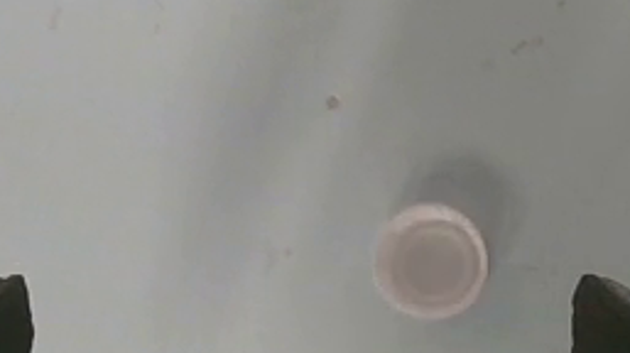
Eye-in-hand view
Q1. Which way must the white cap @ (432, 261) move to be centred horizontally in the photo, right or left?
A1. Left

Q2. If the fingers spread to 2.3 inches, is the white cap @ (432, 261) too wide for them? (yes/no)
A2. No

